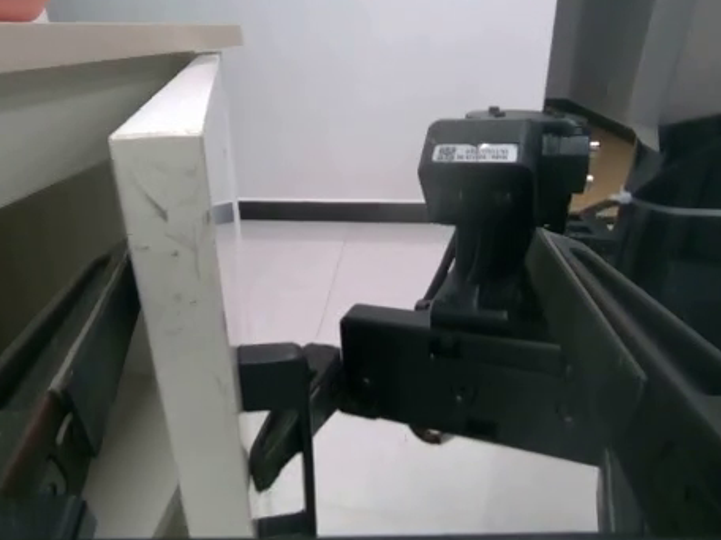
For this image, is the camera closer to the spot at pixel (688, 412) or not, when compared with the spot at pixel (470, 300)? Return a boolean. true
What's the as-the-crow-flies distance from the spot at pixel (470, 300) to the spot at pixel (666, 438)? I'd say 0.130 meters.
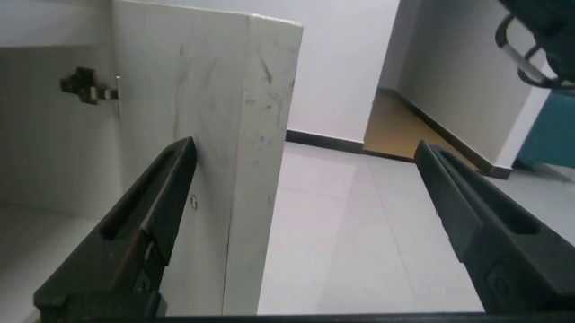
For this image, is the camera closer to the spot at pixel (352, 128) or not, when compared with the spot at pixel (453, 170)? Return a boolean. false
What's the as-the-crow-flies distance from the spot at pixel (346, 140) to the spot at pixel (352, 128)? I'd say 0.069 meters.
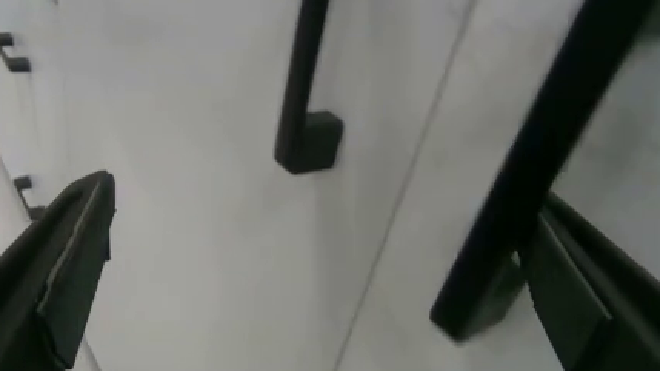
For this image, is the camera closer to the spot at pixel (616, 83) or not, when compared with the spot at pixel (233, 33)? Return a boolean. true
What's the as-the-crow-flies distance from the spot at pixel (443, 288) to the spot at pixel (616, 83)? I'd say 0.069 meters.
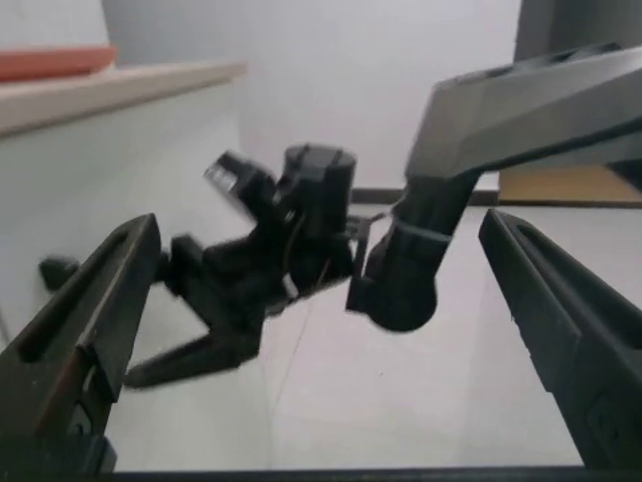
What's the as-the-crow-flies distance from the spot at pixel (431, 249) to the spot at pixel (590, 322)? I'd say 0.210 meters.
